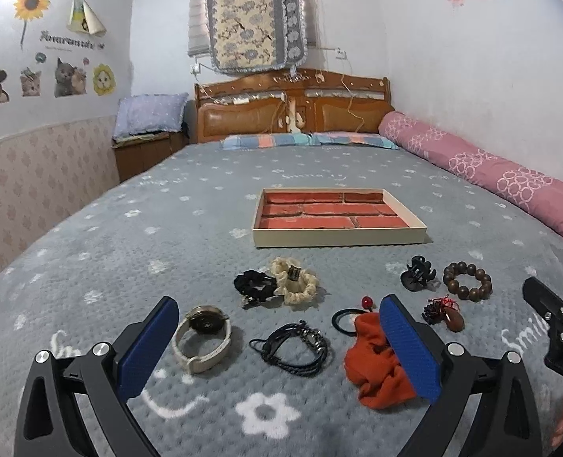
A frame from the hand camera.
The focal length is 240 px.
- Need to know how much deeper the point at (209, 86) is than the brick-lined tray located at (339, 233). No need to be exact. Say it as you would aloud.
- one hundred forty-seven centimetres
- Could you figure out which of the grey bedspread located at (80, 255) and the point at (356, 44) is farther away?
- the point at (356, 44)
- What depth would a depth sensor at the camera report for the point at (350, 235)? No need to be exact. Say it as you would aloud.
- forty-two centimetres
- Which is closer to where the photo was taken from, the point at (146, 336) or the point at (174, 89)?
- the point at (146, 336)
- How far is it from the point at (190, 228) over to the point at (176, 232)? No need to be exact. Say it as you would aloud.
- three centimetres
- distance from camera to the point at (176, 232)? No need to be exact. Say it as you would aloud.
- forty-nine centimetres
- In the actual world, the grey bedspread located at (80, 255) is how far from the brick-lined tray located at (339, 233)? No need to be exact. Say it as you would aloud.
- fifty-two centimetres
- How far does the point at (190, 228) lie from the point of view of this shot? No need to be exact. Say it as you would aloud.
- fifty centimetres
